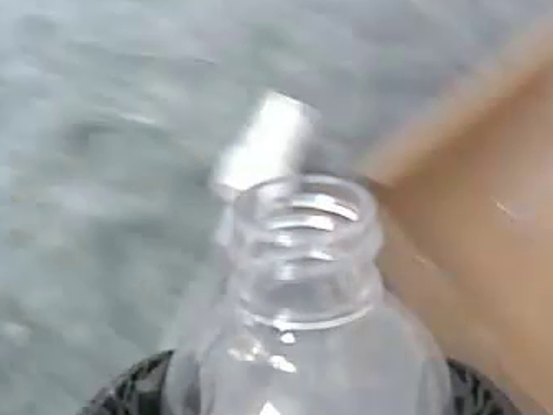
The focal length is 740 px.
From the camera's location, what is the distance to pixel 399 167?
9.20 inches

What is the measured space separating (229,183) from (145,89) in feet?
0.184

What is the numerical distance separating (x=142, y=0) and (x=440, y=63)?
11.9 centimetres

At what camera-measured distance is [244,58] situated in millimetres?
293

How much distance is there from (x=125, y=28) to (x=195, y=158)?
5.9 centimetres

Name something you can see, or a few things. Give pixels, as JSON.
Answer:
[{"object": "open-necked clear bottle", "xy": [302, 305]}]

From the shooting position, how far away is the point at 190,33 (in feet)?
0.968

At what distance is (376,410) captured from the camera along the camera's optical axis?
0.376 feet

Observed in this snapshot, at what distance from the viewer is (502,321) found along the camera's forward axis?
260 millimetres

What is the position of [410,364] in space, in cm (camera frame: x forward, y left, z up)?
(11.8, -2.2, -2.6)

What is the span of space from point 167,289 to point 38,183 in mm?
59

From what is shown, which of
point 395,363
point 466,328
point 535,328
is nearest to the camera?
point 395,363

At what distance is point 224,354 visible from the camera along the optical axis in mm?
120

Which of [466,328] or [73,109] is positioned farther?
[73,109]

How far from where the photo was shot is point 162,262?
26.4 cm

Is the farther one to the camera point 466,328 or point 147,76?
point 147,76

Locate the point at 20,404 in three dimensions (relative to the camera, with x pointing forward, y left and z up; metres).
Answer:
(0.247, 0.083, -0.064)

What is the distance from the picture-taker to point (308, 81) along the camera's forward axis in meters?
0.291
